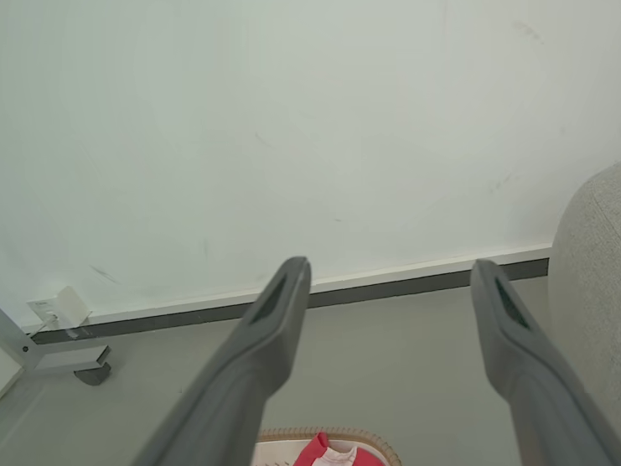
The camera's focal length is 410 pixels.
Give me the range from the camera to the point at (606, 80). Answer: Roughly 504 mm.
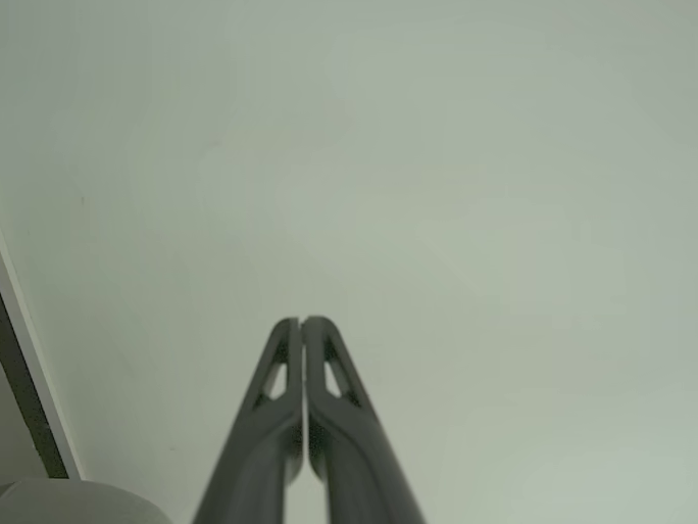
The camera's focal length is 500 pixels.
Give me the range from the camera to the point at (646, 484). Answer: Roughly 945 mm.
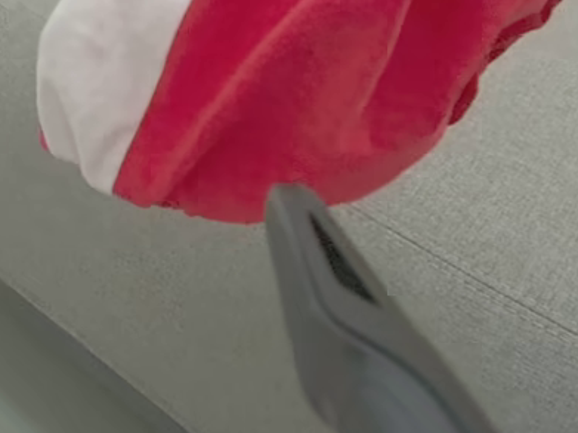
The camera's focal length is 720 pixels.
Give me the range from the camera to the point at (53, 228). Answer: Roughly 482 mm.
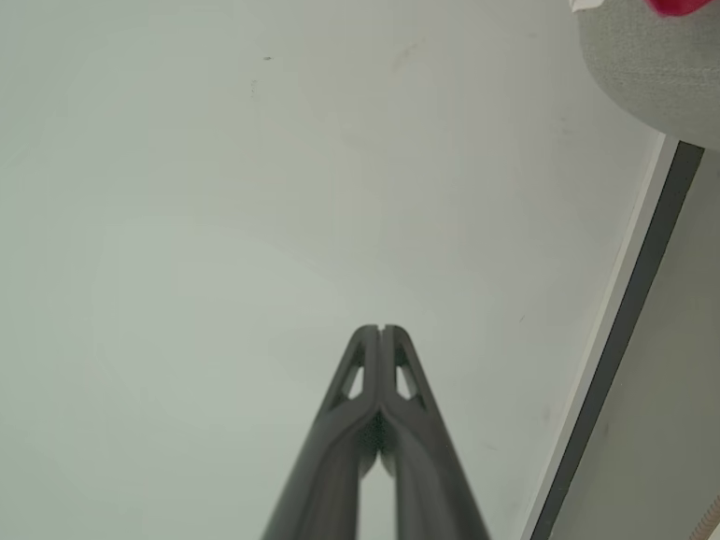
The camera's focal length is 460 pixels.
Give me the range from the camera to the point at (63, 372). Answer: Roughly 727 mm.
